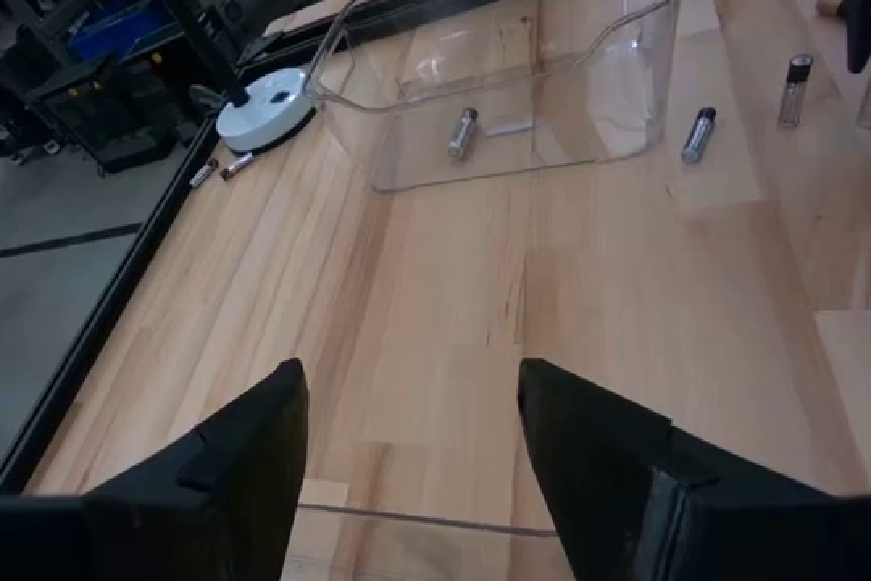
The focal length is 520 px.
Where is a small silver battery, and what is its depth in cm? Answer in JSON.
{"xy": [800, 62], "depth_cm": 29.5}
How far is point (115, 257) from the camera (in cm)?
244.4
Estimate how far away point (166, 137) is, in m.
2.838
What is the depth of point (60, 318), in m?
2.311
